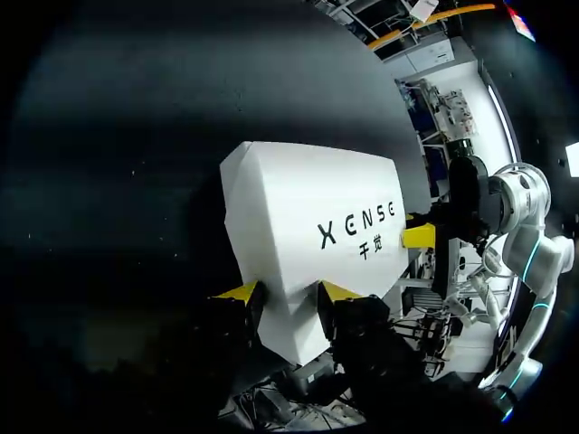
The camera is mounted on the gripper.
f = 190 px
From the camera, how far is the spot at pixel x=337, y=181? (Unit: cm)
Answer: Around 13.1 centimeters.
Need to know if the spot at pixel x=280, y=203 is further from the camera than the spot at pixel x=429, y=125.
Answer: Nope
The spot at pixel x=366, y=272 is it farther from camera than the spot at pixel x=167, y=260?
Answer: Yep
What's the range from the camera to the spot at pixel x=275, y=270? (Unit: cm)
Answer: About 9.9 centimeters.
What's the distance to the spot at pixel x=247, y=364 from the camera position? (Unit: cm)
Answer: That's 11.0 centimeters.
